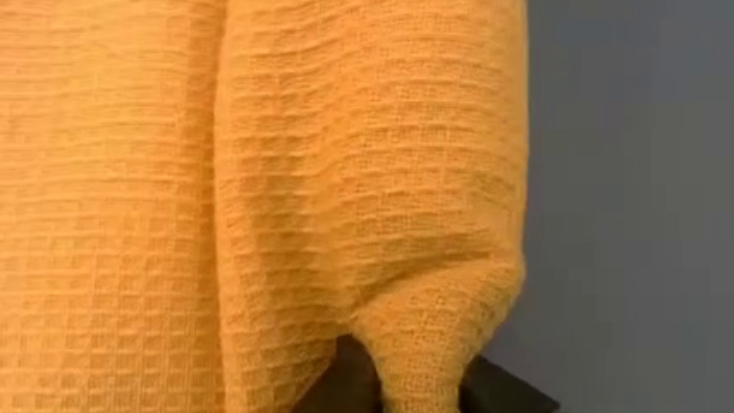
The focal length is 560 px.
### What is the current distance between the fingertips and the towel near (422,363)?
1.0 inches

